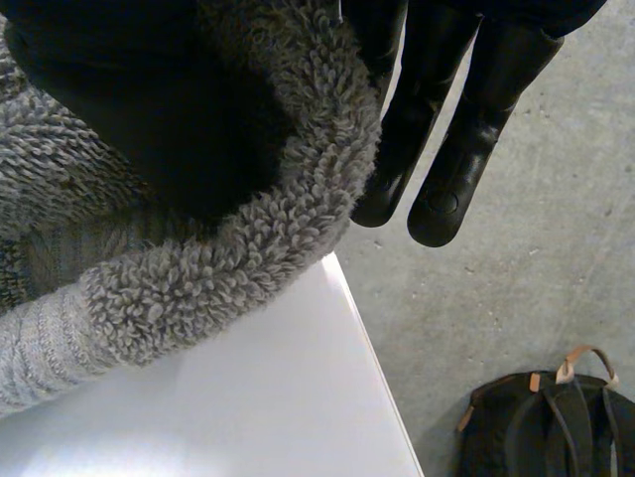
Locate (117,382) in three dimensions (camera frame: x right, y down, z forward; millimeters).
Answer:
(-63, 47, 124)

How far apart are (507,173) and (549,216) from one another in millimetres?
112

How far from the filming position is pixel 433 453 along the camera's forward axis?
804mm

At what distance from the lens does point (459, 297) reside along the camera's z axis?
665 mm

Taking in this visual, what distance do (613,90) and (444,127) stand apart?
256mm

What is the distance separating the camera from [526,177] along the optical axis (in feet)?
1.95

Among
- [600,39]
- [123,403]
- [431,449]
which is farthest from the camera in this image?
[431,449]

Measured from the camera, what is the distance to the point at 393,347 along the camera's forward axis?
689 mm

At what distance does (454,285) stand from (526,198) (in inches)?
7.00

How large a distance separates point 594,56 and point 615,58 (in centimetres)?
3.2

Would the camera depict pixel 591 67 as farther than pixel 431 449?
No

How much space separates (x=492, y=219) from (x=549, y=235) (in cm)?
10.9

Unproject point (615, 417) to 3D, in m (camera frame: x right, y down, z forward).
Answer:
(0.510, 0.309, 0.655)

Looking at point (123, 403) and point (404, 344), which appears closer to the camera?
point (123, 403)

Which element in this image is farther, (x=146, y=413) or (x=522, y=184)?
(x=522, y=184)

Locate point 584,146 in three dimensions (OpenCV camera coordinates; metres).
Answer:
(0.410, -0.134, 0.585)

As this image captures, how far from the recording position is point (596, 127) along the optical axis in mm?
576

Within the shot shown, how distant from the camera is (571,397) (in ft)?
2.16

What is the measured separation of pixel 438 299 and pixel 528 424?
0.857 feet

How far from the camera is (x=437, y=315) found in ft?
2.21

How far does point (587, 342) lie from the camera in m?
0.73

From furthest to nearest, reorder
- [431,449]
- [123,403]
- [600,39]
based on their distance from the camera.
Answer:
[431,449]
[600,39]
[123,403]

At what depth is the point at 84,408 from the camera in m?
0.12
